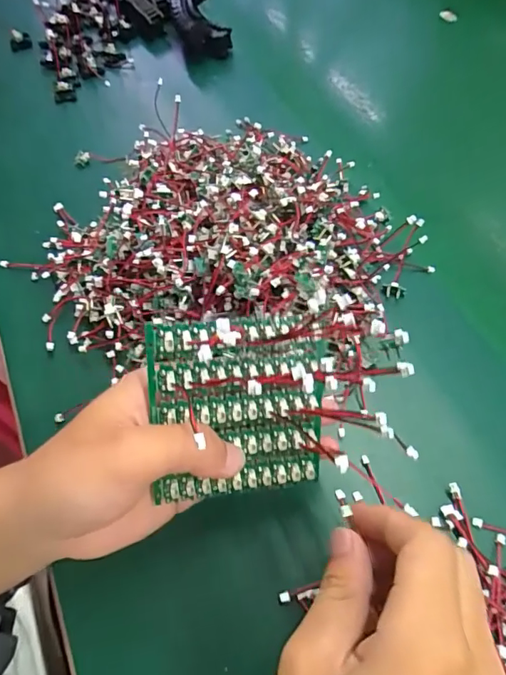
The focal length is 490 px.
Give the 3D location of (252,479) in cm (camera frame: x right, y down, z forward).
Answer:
(0.0, 6.9, 23.9)

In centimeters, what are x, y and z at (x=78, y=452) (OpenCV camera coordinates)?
(-7.1, 4.7, 20.1)

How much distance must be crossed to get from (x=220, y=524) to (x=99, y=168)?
1.068 ft

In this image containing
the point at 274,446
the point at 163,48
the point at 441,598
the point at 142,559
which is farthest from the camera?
the point at 163,48

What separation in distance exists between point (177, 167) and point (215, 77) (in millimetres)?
192

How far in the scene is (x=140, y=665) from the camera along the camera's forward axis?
0.257m

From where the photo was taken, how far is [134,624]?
0.863ft

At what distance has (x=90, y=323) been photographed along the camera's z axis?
1.108ft

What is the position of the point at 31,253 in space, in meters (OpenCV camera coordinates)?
(-0.172, -0.065, 0.381)

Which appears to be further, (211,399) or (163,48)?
(163,48)

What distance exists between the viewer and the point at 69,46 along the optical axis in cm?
52.8

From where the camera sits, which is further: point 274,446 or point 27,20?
point 27,20

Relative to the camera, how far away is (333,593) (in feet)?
0.617

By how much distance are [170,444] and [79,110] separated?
0.426 meters

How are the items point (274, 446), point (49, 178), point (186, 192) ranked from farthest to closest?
point (49, 178) → point (186, 192) → point (274, 446)

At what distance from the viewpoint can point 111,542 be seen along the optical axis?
0.767 feet

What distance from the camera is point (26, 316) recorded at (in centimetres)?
35.5

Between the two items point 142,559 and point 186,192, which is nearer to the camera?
point 142,559

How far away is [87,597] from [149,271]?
0.651 feet

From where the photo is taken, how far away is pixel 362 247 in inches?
13.98

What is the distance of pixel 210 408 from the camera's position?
226mm

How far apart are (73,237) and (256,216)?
0.501ft

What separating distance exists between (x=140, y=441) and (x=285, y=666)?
9.7 cm
